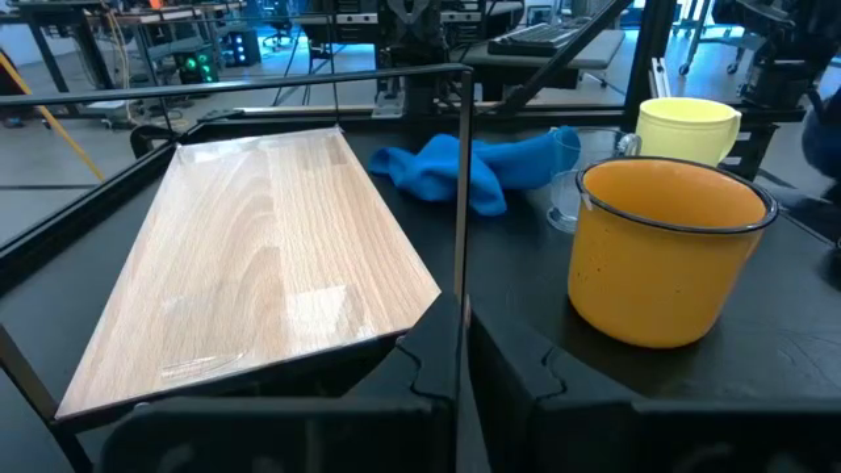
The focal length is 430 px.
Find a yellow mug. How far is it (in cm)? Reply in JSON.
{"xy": [687, 126], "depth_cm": 41.1}
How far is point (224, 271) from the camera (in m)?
0.301
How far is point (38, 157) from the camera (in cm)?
310.3
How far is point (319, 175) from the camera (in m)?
0.446
